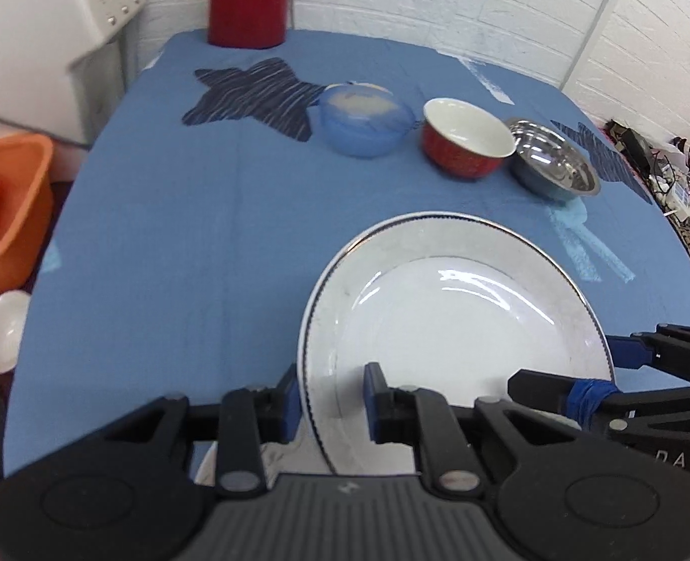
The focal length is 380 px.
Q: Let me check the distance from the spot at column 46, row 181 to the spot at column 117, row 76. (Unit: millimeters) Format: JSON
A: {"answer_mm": 277}
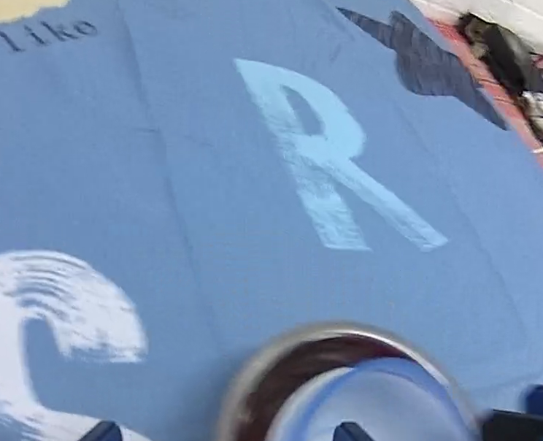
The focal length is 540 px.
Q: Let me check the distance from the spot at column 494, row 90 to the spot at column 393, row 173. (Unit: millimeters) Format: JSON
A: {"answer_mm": 549}
